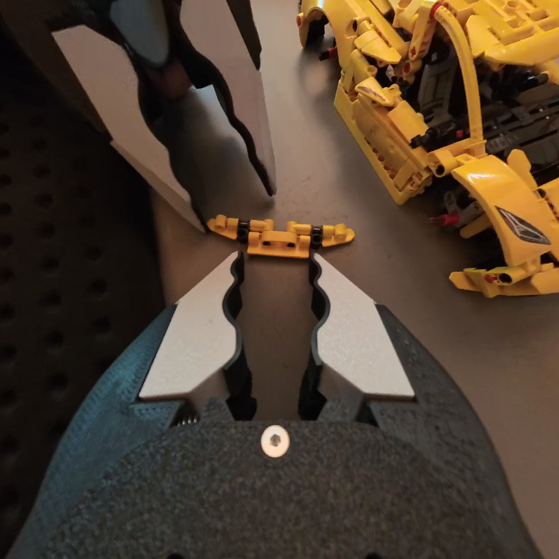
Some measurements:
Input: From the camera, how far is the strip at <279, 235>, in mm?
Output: Looking through the camera, the strip at <279, 235> is about 150 mm away.
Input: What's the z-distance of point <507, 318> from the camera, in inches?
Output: The distance from the camera to point <507, 318> is 5.7 in.
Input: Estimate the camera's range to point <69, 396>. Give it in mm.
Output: From the viewpoint of this photo, point <69, 396> is 113 mm away.
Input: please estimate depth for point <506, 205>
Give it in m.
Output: From where the picture was taken, point <506, 205> is about 0.110 m away.
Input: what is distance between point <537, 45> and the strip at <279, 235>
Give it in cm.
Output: The 3D distance between point <537, 45> and the strip at <279, 235> comes to 15.3 cm.
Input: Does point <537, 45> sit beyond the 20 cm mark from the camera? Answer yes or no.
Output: no
